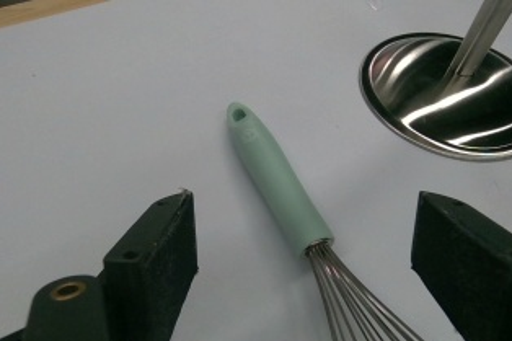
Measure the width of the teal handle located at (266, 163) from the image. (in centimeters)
2.3 cm
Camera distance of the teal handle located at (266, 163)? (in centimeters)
20.7 cm
